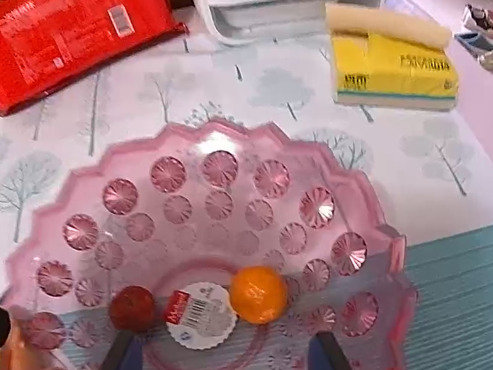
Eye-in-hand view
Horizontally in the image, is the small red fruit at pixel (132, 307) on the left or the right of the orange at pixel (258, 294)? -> left
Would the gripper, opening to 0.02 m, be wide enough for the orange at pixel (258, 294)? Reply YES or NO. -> NO
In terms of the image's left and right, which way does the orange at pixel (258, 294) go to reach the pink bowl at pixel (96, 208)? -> left
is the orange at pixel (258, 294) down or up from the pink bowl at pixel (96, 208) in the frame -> down
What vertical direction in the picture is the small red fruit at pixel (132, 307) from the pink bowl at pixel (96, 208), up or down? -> down
